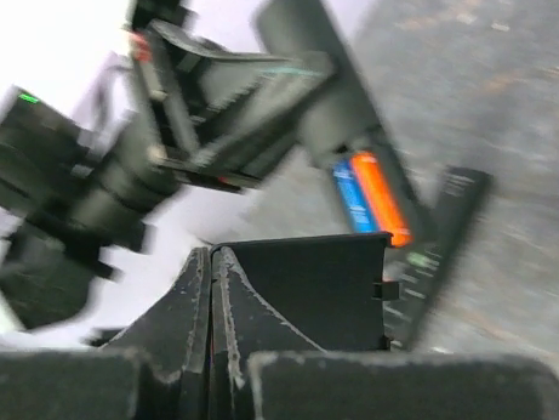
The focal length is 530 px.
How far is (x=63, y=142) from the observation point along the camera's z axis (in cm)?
31.6

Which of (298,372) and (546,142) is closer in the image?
(298,372)

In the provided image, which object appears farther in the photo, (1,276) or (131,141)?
(1,276)

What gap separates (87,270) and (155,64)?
0.151 m

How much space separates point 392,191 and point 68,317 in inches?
9.99

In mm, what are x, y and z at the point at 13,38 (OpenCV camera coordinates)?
(-318, -206, 589)

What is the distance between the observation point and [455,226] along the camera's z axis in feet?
1.200

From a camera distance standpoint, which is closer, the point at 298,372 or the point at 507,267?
the point at 298,372

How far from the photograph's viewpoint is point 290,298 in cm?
16.3

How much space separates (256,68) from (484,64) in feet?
0.785

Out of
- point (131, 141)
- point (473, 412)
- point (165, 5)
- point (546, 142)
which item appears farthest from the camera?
point (546, 142)

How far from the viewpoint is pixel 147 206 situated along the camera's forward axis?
33.2cm

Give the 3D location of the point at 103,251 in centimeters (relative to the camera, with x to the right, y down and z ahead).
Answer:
(-12.5, 3.0, 36.1)

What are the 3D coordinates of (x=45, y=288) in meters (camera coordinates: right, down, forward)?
(-0.159, 0.053, 0.341)

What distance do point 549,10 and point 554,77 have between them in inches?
2.46

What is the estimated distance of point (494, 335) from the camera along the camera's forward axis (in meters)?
0.324

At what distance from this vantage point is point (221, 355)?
7.6cm

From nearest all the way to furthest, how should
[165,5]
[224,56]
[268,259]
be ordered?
[268,259] → [224,56] → [165,5]

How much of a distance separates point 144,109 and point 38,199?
0.321 feet

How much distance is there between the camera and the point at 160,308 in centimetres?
9.6

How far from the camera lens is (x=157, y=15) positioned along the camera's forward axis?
32.5 cm

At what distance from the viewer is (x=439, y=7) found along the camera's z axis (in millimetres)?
512

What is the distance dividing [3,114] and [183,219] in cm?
46.4
